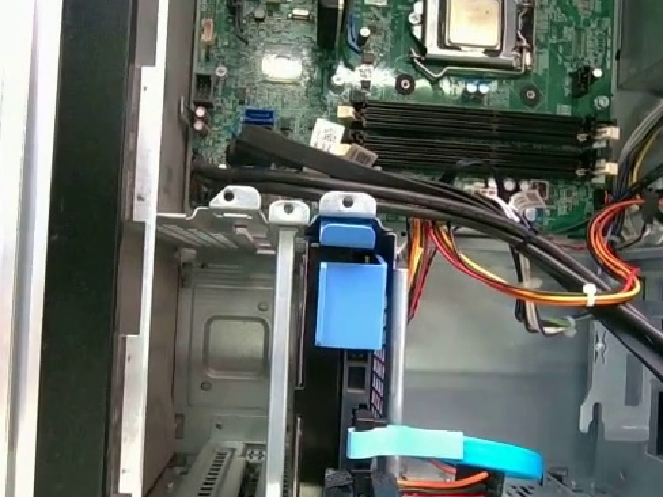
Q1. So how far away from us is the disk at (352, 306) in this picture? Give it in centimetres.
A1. ~16.3 centimetres.

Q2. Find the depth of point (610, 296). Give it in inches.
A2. ~8.9 inches.

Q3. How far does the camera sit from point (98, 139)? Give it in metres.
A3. ~0.146 metres.

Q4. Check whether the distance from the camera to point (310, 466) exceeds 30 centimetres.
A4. Nope.

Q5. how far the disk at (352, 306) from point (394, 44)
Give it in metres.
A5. ~0.208 metres.

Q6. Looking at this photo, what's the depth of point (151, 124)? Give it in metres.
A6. ~0.155 metres.

